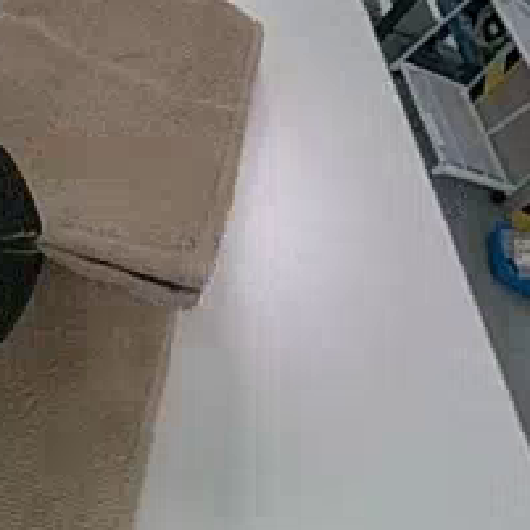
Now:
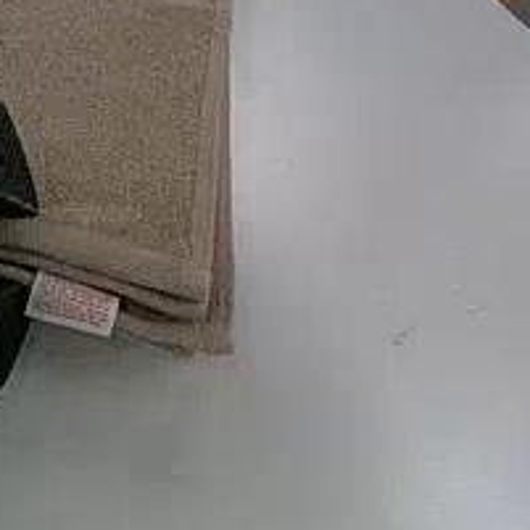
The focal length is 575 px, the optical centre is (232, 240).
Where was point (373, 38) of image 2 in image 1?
[306, 461]
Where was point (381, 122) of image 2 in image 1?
out of view
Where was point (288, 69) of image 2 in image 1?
[144, 526]
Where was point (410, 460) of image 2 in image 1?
out of view
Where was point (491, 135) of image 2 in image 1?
out of view
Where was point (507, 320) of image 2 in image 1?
out of view
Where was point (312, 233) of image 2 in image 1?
out of view
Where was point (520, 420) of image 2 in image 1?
out of view
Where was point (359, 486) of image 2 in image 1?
out of view
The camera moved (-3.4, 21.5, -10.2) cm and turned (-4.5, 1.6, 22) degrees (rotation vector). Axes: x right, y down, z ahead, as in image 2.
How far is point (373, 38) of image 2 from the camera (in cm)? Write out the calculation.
In image 1: (306, 461)
Lens distortion: small
Corrected for the turn = (306, 461) rotated by (4.5, -1.6, -22) degrees = (355, 372)
Shift in y = 372 − 38 = 334 px
Pixels from centre = 372 − 240 = 132 px
Depth = (focal length × move down − pixels from centre × move ahead) ÷ shift = (575 × 21.5 − 132 × (-10.2)) ÷ 334 = (12362.5 − (-1346.4)) ÷ 334 = 13708.9 ÷ 334 = 41.0 cm
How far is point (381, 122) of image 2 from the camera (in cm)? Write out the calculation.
In image 1: out of view, so can't triangulate
Depth ≈ 34.8 cm
